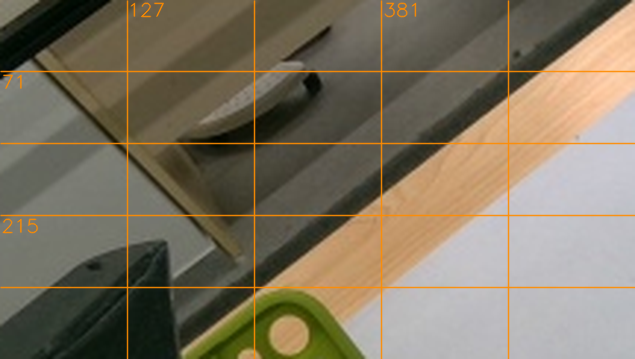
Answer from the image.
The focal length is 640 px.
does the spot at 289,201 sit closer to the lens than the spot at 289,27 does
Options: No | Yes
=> No
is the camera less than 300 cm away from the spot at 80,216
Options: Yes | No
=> Yes
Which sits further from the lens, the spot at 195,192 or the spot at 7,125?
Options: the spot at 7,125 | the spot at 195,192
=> the spot at 195,192
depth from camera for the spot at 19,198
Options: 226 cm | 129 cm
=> 129 cm
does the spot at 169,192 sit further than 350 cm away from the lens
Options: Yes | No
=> No
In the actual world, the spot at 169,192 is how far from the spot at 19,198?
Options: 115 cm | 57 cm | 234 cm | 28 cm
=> 28 cm
